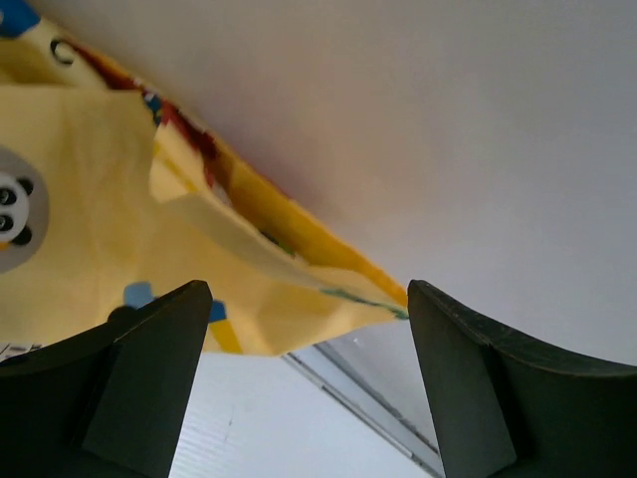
Looking through the camera, the spot at (x=45, y=124) is about seventeen centimetres away.
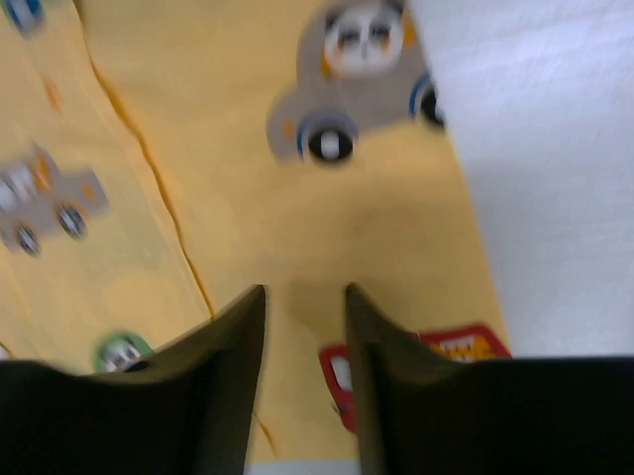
Looking through the camera, the spot at (x=365, y=229) is about sixteen centimetres away.
